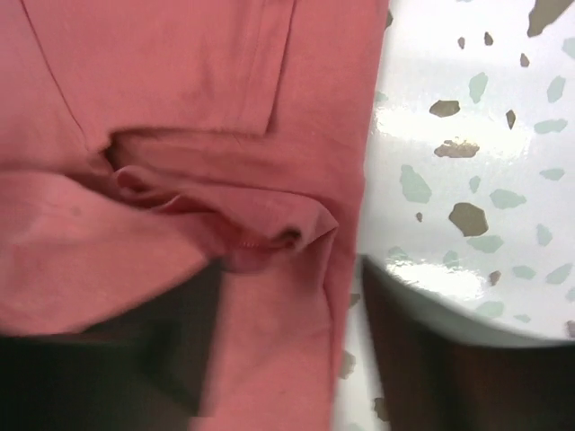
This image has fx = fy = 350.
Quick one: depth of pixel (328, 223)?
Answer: 185 mm
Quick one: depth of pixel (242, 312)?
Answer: 210 mm
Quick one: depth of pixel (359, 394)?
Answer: 218 mm
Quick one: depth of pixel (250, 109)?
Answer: 188 mm
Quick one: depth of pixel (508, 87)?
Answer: 167 mm
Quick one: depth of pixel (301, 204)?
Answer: 180 mm
